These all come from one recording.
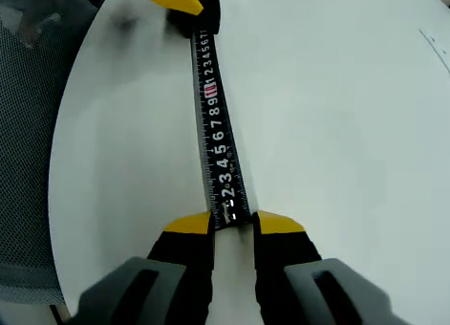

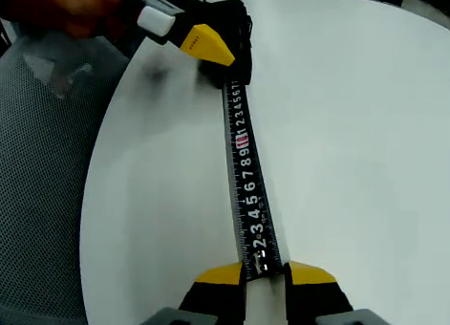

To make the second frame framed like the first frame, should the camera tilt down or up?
down

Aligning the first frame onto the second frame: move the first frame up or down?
down

